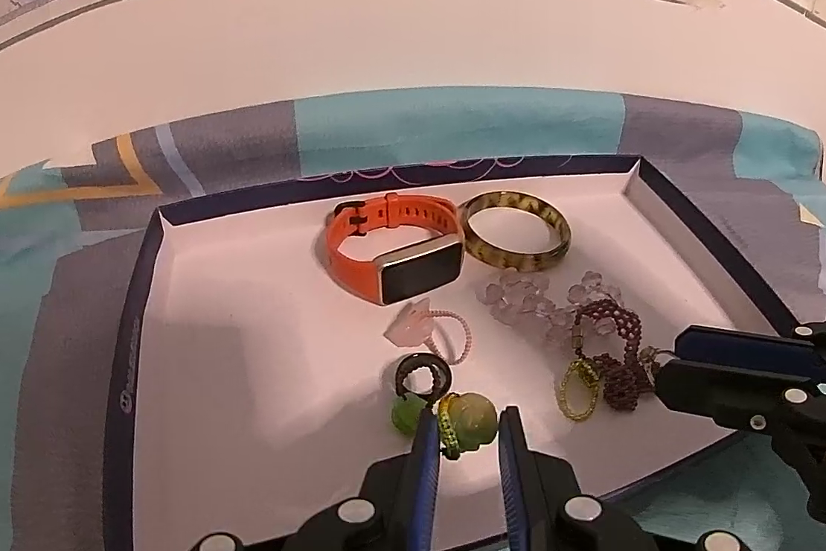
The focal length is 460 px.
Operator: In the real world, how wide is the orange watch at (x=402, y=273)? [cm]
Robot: I'd estimate 6 centimeters.
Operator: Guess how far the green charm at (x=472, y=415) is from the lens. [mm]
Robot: The camera is 123 millimeters from the green charm at (x=472, y=415).
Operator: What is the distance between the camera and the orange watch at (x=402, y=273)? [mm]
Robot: The depth is 196 millimeters.
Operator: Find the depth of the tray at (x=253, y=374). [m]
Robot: About 0.17 meters.
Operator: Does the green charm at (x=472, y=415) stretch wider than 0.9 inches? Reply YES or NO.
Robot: NO
